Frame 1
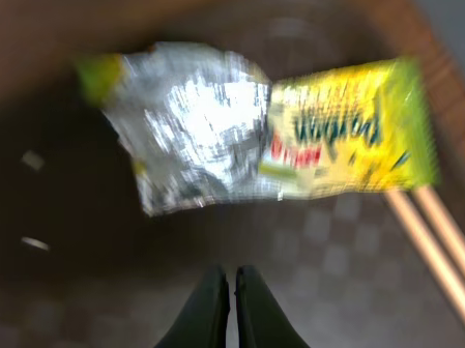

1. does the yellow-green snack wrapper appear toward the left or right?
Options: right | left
right
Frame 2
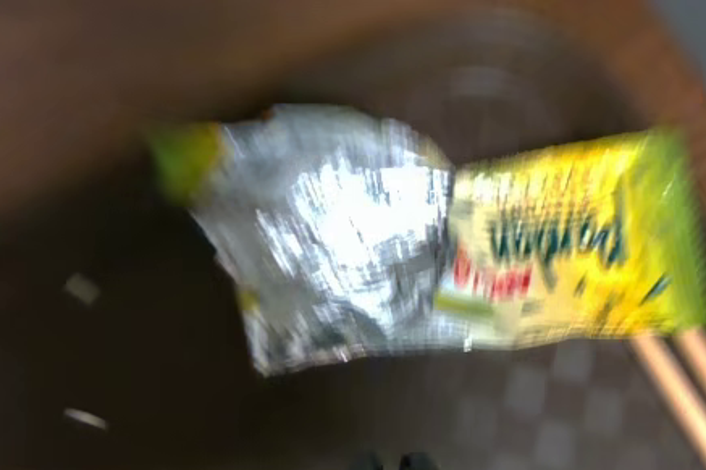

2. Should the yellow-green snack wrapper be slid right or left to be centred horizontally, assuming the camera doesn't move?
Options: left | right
left
